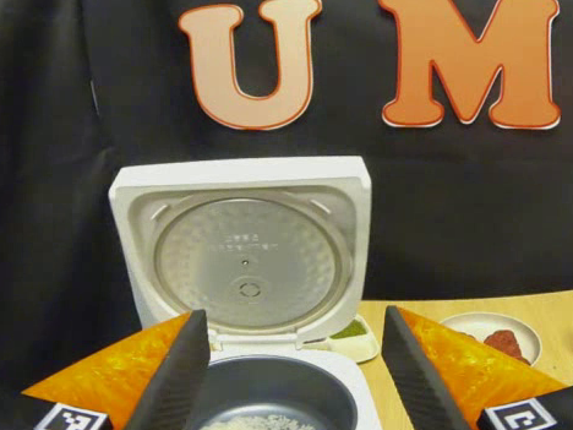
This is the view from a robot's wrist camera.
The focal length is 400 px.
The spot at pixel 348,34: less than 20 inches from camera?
No
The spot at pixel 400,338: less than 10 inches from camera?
Yes
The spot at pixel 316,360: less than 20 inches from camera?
Yes
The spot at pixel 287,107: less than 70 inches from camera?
Yes
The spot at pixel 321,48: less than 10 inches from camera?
No
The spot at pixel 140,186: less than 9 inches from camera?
No
